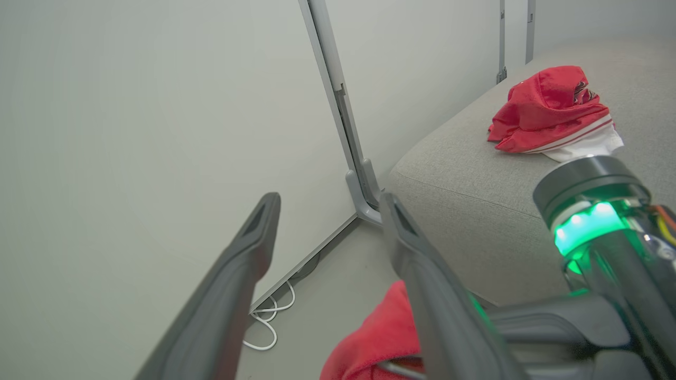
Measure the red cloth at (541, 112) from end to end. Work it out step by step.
Physical size ≈ 12.1 cm
Edge pixels: (526, 80), (559, 147)
Apparent size = √((559 - 526)² + (147 - 80)²) = 75 px
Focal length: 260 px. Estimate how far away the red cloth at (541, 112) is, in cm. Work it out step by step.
Distance = focal length × physical size / apparent size = 260 × 12.1 / 75 = 41.9 cm
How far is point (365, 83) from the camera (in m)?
0.807
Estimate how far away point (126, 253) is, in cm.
50.1
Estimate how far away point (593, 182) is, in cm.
10.9
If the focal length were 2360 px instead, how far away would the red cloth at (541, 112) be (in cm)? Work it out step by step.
Distance = focal length × physical size / apparent size = 2360 × 12.1 / 75 = 380.7 cm
